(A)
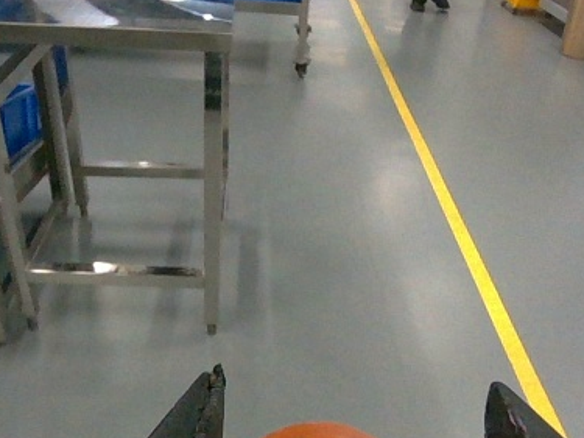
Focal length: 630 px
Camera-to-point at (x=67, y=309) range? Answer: Roughly 168 centimetres
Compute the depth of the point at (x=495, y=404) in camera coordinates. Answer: Roughly 9 centimetres
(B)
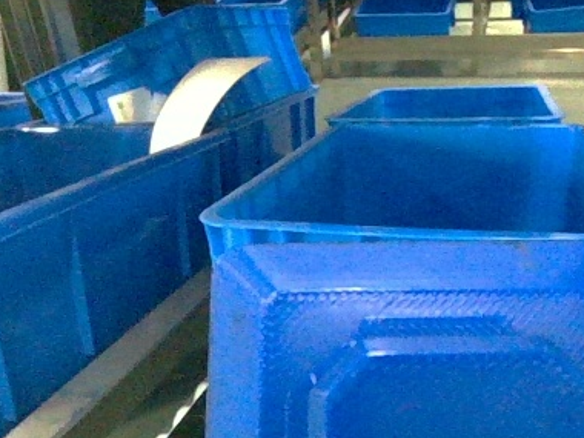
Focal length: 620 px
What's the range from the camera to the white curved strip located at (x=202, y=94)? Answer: Roughly 82 centimetres
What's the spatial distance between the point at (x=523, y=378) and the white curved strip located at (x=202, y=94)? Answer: Roughly 80 centimetres
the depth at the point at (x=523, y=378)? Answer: Roughly 6 centimetres
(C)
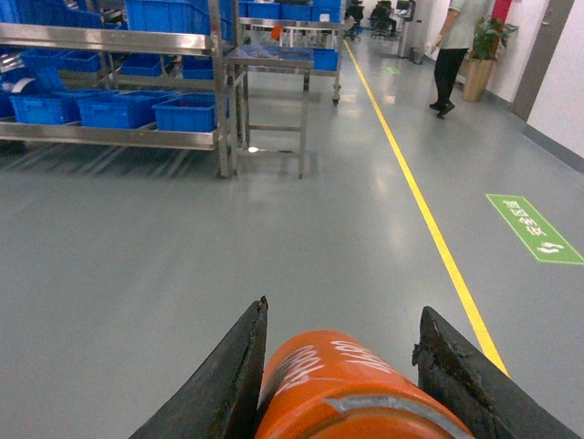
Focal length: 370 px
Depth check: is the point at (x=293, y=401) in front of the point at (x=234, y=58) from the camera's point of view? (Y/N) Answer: Y
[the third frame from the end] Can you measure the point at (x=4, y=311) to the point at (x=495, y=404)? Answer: Roughly 161 centimetres
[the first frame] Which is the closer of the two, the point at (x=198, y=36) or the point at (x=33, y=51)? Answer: The point at (x=198, y=36)
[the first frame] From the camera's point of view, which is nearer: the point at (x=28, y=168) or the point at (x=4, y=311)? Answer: The point at (x=4, y=311)
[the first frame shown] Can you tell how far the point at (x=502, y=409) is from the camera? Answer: Roughly 9 centimetres
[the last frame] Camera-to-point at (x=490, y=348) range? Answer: Roughly 142 centimetres
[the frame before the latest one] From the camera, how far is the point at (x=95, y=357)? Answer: Roughly 58 centimetres
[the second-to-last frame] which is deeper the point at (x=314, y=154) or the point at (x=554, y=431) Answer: The point at (x=314, y=154)
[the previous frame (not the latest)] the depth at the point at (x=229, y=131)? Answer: Roughly 87 centimetres
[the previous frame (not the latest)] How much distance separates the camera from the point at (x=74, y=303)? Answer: Roughly 56 centimetres
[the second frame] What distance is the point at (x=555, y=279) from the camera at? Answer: Roughly 6 centimetres
